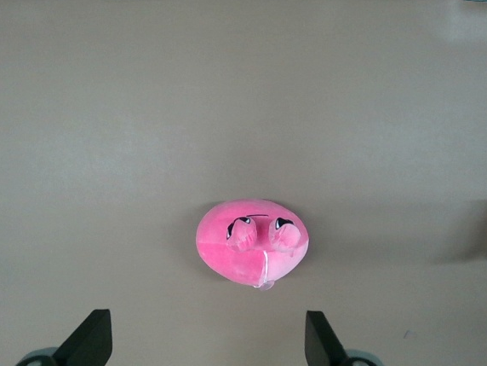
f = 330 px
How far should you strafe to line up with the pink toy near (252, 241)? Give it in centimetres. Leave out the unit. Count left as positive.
-4.2
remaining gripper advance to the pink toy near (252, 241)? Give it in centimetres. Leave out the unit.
29.6
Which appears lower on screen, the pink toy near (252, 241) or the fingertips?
the fingertips
